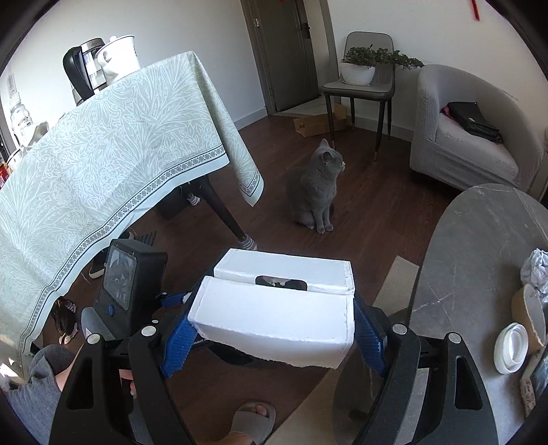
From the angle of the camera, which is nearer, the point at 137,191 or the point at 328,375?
the point at 137,191

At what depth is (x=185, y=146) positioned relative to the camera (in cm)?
39.3

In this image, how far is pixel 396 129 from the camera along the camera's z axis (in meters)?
1.258

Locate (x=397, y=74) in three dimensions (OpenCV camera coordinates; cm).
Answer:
(82.5, -103.6, 91.7)

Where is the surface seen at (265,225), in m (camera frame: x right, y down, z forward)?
(-0.033, -0.023, 0.928)

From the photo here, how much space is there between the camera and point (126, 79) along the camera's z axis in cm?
23.8

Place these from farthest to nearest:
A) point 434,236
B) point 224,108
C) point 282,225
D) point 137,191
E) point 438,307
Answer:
point 282,225 > point 224,108 > point 137,191 > point 434,236 > point 438,307

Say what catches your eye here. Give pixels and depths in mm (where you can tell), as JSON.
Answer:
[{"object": "brown torn cup", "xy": [529, 318]}, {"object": "white lid", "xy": [512, 347]}, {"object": "grey round table", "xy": [480, 257]}, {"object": "white cardboard box", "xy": [274, 322], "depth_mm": 81}, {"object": "crumpled paper ball", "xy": [536, 270]}]

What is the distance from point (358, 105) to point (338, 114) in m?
0.188

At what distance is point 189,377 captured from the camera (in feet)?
1.734

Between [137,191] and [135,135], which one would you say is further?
[137,191]

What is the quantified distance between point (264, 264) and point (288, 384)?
56.8 centimetres

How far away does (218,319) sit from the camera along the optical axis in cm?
8.3

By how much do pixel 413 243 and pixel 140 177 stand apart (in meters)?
0.919

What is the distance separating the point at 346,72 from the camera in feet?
3.032

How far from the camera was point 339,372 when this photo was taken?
0.483 metres

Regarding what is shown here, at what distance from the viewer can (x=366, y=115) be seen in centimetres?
135.9

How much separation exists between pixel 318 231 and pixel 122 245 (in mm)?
753
